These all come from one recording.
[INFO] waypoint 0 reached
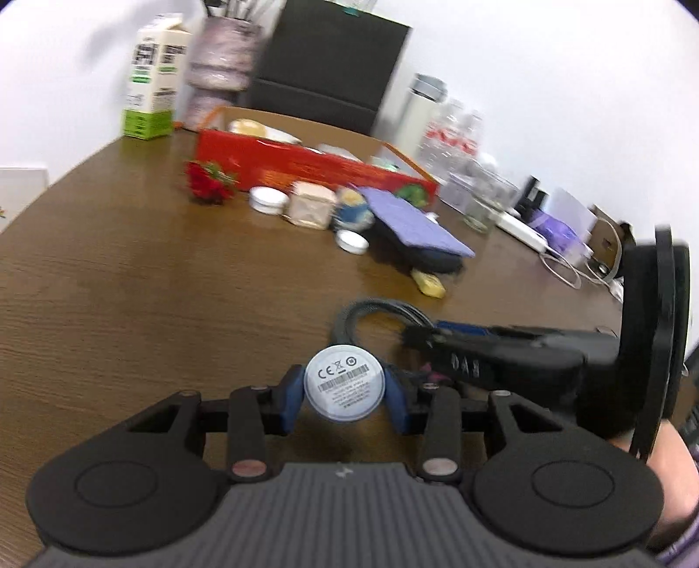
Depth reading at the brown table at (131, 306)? 18.6 centimeters.
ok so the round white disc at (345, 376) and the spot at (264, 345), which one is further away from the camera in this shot The spot at (264, 345).
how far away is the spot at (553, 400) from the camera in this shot 12.1 centimeters.
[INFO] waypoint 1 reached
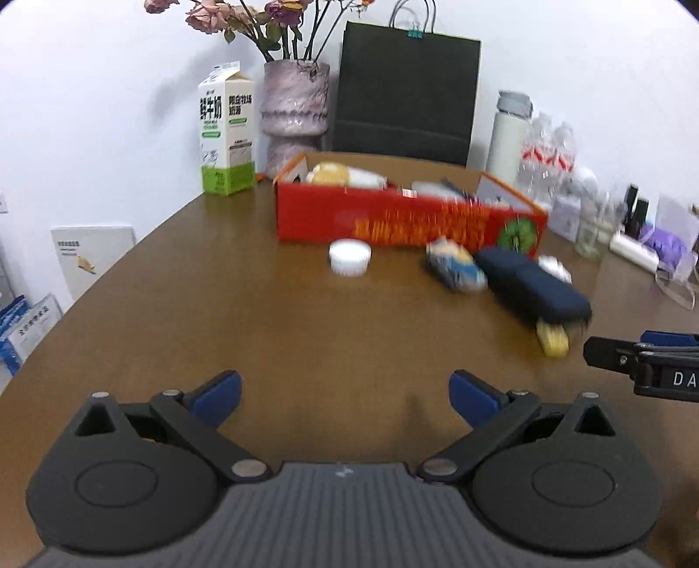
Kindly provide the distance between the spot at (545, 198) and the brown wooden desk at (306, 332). 67.6 centimeters.
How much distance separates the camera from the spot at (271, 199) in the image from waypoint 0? 33.7 centimeters.
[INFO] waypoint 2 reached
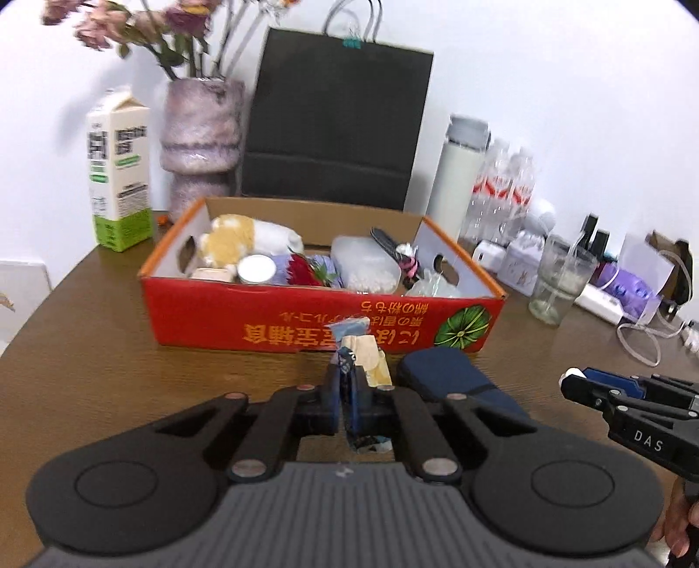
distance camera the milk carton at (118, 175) 32.8 centimeters.
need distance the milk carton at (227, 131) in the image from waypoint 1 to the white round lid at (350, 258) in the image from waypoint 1 32.7 centimeters.
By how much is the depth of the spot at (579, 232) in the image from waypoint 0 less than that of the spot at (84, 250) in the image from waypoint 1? 17.6 centimeters.
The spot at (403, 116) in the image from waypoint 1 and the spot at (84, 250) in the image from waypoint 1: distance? 101.3 centimeters.
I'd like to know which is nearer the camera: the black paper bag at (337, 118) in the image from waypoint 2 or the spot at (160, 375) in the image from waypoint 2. The spot at (160, 375) in the image from waypoint 2.
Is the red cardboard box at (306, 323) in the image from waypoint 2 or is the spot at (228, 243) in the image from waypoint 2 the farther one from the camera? The spot at (228, 243) in the image from waypoint 2.
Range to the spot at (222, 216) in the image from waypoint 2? 37.7 centimeters.
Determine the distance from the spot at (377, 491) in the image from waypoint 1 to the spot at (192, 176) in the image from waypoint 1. 81.2 centimeters.
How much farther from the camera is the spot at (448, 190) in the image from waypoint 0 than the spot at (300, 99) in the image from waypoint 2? 22.8 centimeters.
